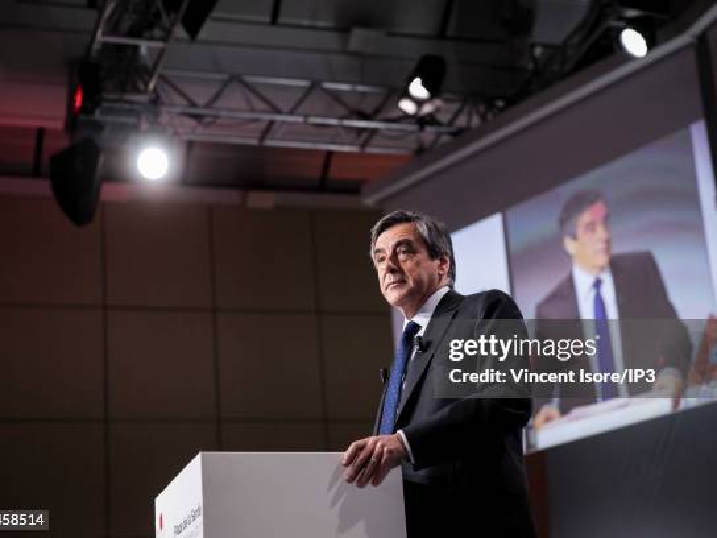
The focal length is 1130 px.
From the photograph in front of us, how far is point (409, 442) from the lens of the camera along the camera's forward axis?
1.89m

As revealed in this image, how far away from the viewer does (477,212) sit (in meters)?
6.00

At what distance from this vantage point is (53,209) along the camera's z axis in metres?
7.36

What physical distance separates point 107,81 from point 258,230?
206 centimetres

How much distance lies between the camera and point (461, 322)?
208 centimetres

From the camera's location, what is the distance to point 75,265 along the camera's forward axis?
733cm

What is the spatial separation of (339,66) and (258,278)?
6.53 feet

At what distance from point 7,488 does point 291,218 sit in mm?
2619

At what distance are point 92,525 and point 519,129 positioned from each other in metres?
3.54

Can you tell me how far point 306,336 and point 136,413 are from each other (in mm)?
1286

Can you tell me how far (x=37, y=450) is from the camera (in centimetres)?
699

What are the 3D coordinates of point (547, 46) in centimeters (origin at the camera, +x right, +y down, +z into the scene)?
(107, -126, 643)

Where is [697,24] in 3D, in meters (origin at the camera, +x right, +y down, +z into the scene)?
(1.50, -1.08, 5.00)

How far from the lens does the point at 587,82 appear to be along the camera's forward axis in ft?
18.0

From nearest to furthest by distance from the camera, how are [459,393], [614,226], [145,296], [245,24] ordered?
[459,393], [614,226], [245,24], [145,296]

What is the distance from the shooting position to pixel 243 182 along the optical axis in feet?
25.2

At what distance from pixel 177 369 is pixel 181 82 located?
2.08 meters

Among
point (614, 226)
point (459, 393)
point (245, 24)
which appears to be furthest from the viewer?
point (245, 24)

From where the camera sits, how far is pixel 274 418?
7587 millimetres

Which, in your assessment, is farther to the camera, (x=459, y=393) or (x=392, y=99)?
(x=392, y=99)

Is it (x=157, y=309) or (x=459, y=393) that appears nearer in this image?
(x=459, y=393)

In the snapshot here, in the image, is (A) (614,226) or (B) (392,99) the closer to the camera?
(A) (614,226)

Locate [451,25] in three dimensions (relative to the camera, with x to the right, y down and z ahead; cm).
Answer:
(52, -137, 638)
